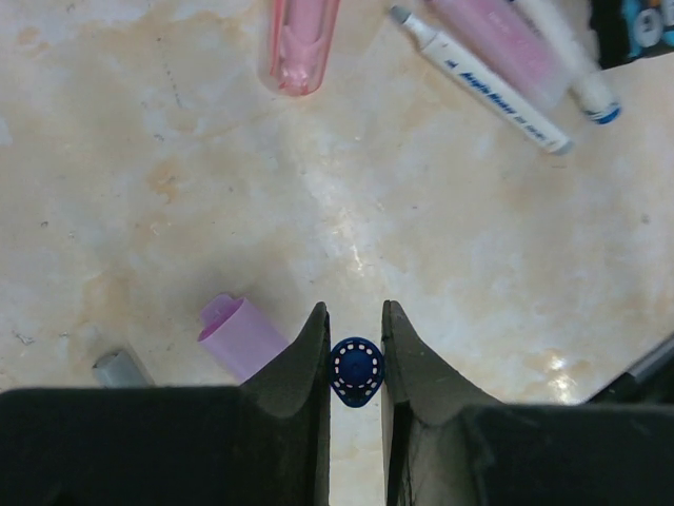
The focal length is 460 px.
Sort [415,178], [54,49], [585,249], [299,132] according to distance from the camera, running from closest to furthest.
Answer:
[54,49]
[299,132]
[415,178]
[585,249]

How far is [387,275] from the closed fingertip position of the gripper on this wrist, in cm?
6.0

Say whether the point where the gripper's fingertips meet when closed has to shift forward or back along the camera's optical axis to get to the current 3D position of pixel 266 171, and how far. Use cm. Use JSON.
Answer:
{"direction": "forward", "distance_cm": 3.3}

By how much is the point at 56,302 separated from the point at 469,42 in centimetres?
19.3

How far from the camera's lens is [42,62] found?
152 mm

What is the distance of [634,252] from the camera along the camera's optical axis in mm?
263

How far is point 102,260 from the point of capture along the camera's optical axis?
0.545ft

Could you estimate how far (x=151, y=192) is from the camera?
0.168 meters

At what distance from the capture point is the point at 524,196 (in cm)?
22.8

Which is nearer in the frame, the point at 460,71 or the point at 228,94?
the point at 228,94

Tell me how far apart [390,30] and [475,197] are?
0.085 metres

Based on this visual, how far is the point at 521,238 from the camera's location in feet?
0.758

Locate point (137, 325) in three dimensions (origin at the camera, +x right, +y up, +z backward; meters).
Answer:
(-0.074, -0.027, -0.173)

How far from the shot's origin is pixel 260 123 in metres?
0.178

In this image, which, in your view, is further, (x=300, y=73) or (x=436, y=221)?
(x=436, y=221)

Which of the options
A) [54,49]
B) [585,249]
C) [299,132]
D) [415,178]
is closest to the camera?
[54,49]

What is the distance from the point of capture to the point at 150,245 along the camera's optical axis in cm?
17.1

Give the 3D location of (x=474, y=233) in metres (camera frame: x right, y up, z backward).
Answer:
(0.067, 0.010, -0.220)

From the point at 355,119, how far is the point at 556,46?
0.105m

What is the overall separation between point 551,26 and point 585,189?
8.7 cm

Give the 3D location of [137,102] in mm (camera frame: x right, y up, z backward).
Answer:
(-70, 53, -163)

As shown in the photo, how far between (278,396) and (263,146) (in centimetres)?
12.4

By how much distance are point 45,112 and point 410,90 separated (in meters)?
0.138

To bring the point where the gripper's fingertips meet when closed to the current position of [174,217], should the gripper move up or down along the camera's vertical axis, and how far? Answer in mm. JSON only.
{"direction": "up", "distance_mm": 32}

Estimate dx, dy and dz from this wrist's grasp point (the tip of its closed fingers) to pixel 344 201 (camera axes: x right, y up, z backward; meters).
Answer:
(-0.005, 0.041, -0.045)

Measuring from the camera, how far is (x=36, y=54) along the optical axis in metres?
0.151
